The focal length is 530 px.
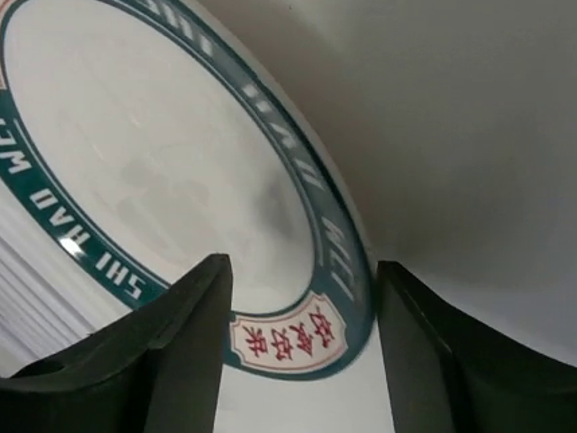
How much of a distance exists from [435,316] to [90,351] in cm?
6.0

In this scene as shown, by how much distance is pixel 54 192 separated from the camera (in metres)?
0.228

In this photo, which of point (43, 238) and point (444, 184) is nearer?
point (444, 184)

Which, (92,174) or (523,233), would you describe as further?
(92,174)

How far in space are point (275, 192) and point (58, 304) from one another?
317 mm

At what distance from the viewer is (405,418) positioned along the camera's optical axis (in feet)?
0.355

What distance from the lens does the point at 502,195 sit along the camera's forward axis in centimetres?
11.6

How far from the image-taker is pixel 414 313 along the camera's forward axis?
3.95 inches

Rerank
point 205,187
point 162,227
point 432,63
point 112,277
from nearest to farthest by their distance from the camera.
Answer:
1. point 432,63
2. point 205,187
3. point 162,227
4. point 112,277

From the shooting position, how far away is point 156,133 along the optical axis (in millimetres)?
169

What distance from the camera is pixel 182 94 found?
14.9 cm

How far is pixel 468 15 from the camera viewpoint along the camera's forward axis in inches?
3.70

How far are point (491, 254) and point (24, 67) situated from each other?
0.521ft

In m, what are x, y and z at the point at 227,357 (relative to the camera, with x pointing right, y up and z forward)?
(-0.025, -0.060, 0.229)

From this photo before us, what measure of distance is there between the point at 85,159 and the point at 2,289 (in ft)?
1.164

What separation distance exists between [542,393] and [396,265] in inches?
3.43

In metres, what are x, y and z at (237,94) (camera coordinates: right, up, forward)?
(-0.012, 0.030, 0.129)

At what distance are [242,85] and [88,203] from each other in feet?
0.424

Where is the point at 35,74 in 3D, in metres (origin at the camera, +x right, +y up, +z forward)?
(-0.085, 0.048, 0.179)

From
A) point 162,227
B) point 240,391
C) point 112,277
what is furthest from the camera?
point 240,391

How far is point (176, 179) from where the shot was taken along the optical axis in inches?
7.12

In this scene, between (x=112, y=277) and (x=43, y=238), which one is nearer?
(x=112, y=277)

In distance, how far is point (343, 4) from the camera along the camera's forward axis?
0.107 metres
